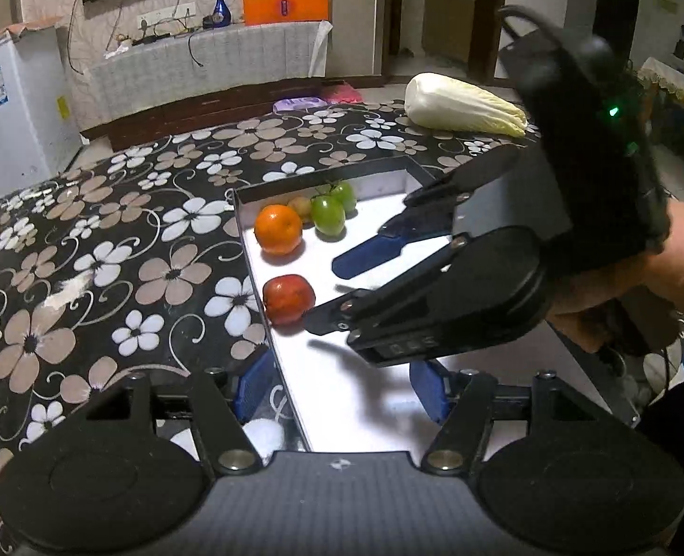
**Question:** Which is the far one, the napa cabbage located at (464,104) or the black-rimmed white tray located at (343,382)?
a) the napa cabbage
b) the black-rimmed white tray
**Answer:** a)

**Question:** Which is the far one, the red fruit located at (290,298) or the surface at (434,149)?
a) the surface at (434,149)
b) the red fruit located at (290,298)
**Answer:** a)

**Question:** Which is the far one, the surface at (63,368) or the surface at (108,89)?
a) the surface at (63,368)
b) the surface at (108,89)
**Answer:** b)

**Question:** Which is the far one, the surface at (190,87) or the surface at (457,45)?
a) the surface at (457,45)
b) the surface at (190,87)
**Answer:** a)

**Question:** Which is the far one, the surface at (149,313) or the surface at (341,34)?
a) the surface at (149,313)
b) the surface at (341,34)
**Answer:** b)

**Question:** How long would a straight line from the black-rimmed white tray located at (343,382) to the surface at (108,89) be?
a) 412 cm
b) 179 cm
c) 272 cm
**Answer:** b)

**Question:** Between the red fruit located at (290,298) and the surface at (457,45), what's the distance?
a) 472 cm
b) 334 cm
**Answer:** b)

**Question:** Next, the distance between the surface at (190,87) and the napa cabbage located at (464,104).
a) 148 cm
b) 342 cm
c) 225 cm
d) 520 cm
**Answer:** a)

